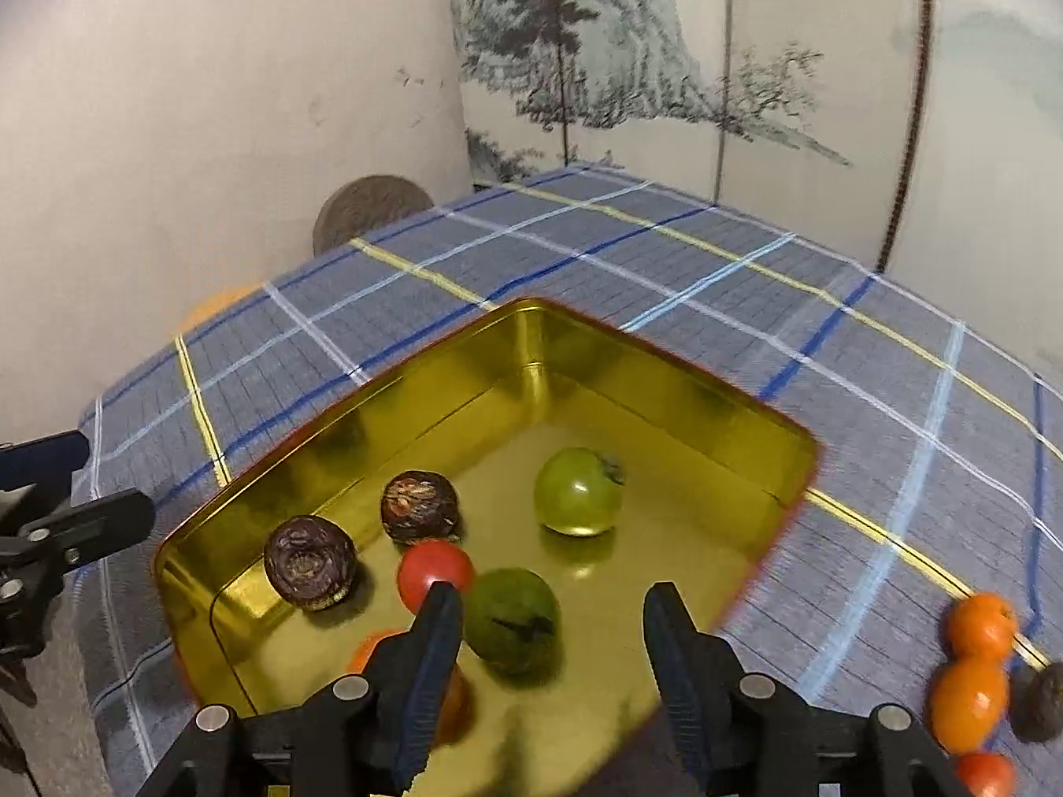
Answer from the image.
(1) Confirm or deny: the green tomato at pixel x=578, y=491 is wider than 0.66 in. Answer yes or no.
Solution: yes
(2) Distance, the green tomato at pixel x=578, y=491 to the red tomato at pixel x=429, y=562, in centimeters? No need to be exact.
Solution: 6
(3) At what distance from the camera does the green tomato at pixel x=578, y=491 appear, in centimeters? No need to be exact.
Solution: 19
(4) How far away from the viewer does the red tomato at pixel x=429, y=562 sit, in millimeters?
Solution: 171
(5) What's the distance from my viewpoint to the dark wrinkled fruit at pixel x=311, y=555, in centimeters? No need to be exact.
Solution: 18
